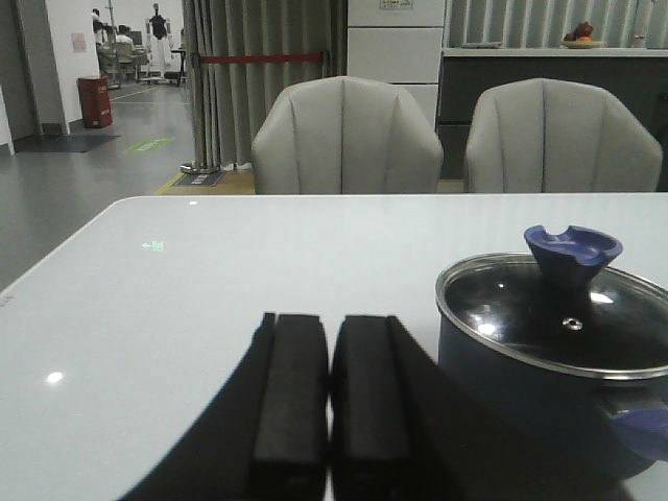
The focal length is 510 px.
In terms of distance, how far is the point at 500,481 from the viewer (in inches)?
2.42

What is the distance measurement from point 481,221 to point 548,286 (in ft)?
1.42

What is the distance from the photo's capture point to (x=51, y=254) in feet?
2.15

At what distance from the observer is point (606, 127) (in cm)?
128.3

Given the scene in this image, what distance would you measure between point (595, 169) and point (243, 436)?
141.2 centimetres

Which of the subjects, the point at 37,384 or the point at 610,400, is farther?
the point at 37,384

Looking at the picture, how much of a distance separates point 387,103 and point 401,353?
128.4 cm

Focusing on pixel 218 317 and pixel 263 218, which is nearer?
pixel 218 317

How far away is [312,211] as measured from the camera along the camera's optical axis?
824 mm

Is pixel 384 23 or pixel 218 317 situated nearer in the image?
pixel 218 317

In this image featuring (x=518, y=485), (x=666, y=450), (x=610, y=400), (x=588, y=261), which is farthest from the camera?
(x=588, y=261)

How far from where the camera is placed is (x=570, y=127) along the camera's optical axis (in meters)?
1.31

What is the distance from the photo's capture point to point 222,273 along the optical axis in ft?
1.99

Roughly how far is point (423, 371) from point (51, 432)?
371mm

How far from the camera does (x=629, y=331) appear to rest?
0.33 m

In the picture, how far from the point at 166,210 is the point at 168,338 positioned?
0.38 metres

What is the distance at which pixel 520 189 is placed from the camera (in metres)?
1.34

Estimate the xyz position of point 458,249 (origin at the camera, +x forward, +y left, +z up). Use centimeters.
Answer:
(67.9, -16.4, -3.0)

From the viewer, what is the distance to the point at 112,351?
459 mm

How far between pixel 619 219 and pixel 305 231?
486mm

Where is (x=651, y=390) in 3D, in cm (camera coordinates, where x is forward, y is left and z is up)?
(29.1, -17.9, -9.2)

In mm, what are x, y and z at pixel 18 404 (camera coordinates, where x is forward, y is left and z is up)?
(392, 241, -135)

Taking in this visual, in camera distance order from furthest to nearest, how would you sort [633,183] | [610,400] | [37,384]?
[633,183] > [37,384] > [610,400]
